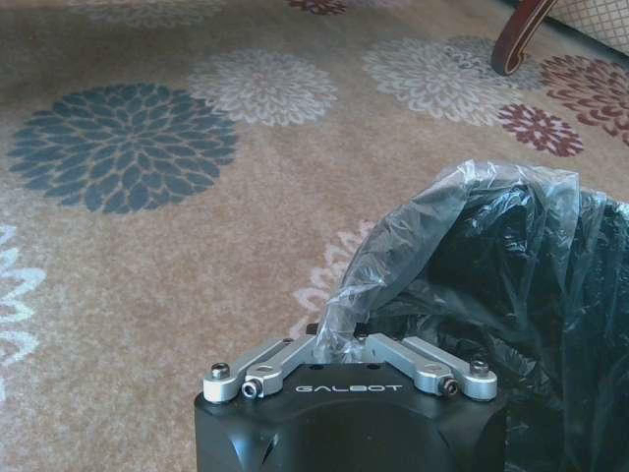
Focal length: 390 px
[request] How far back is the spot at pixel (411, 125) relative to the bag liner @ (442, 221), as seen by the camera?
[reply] The distance from the camera to the spot at pixel (411, 125) exceeds that to the bag liner @ (442, 221) by 65.5 centimetres.
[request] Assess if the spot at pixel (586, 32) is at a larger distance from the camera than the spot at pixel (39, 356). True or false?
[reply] true
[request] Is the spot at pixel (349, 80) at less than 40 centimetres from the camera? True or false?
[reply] false
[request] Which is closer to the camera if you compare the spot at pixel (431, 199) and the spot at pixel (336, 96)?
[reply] Between the spot at pixel (431, 199) and the spot at pixel (336, 96), the one closer to the camera is the spot at pixel (431, 199).
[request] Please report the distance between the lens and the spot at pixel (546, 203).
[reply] Along the camera's viewing axis, the spot at pixel (546, 203) is 22.5 centimetres out.
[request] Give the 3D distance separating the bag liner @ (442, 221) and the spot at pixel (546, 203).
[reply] Going straight from the bag liner @ (442, 221) to the spot at pixel (546, 203) covers 6.4 centimetres.
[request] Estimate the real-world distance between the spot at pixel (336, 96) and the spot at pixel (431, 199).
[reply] From the spot at pixel (336, 96) to the spot at pixel (431, 199) it is 75.1 centimetres.
